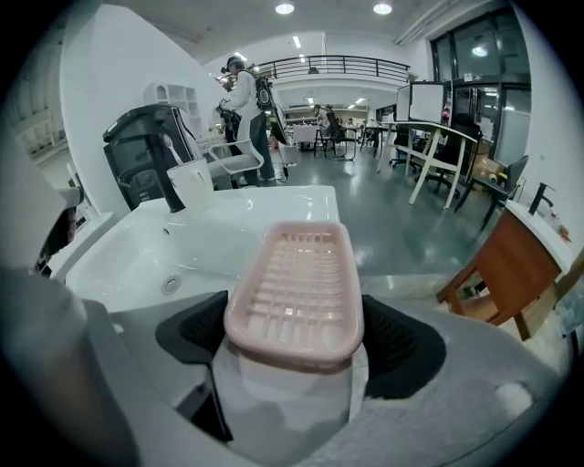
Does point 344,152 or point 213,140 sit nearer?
point 213,140

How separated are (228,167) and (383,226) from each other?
117.3 centimetres

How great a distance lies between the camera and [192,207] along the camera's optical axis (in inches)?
9.13

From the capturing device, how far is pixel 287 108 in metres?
4.510

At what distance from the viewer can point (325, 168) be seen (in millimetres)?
2063

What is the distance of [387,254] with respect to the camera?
67.5 centimetres

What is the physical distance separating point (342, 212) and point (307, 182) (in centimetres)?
72.8

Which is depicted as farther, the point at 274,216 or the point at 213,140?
the point at 213,140

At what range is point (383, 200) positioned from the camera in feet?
3.732

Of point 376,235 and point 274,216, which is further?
point 376,235

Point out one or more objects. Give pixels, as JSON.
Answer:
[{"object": "soap dish", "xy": [297, 284]}]

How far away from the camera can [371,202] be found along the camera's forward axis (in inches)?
44.38

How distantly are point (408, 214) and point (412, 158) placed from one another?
189.1cm

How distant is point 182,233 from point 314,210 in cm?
25.1

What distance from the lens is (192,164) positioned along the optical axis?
19.1cm

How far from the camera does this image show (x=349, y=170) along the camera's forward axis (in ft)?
6.285

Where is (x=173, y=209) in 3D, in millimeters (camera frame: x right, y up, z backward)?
(-273, 46, -259)

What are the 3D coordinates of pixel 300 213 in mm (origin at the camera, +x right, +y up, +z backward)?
(13, 24, -211)
